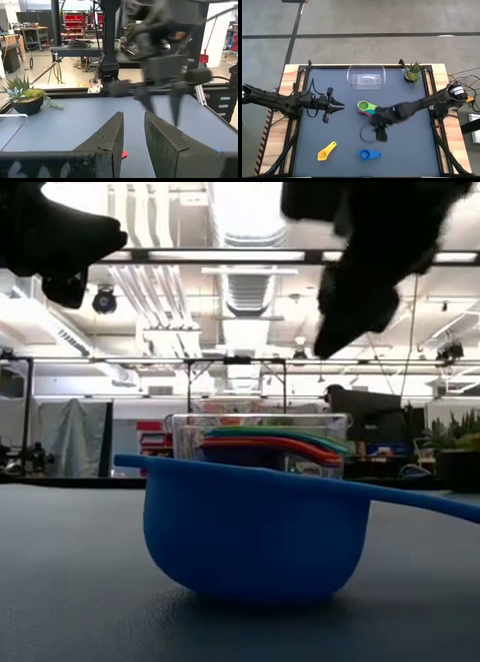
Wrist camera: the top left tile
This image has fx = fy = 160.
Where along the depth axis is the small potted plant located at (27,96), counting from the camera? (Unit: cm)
51.6 centimetres

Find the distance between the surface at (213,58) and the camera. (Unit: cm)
371.0 centimetres

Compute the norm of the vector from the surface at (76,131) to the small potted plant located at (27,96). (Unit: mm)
205 millimetres

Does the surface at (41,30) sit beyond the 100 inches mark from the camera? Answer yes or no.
Yes

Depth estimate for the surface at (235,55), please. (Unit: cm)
493.3 centimetres

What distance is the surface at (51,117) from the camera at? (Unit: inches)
21.0 inches

